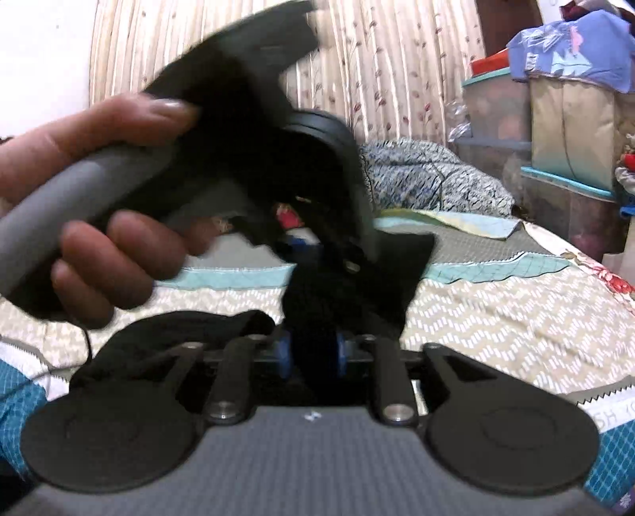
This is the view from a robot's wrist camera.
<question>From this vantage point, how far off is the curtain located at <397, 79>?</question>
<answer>117.7 cm</answer>
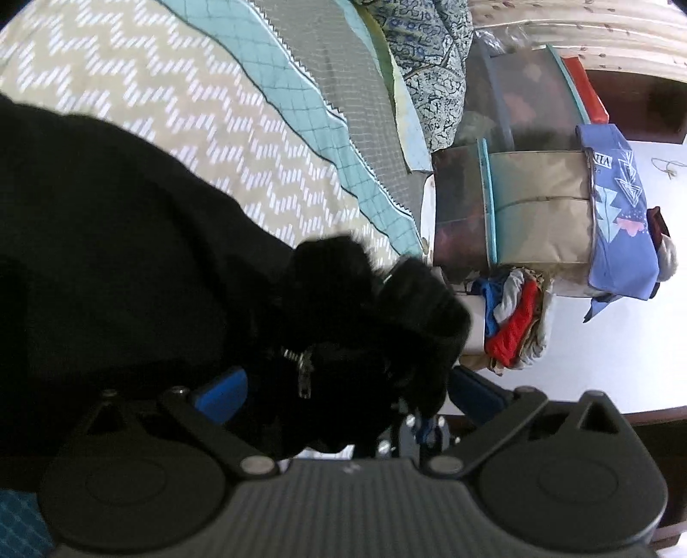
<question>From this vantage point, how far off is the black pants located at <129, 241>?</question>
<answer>12.6 cm</answer>
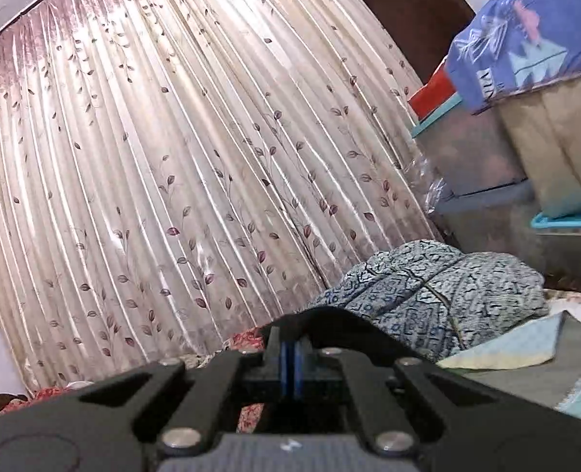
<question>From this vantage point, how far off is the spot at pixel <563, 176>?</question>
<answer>53.2 cm</answer>
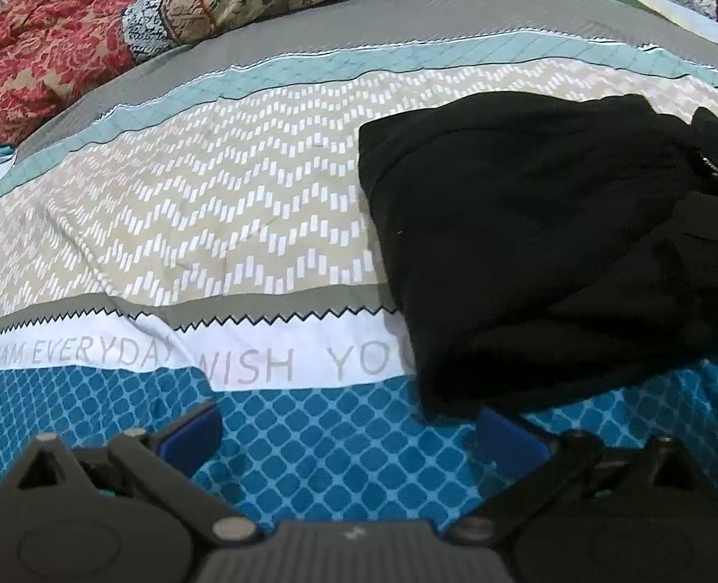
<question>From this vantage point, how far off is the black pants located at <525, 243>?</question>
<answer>14.2 cm</answer>
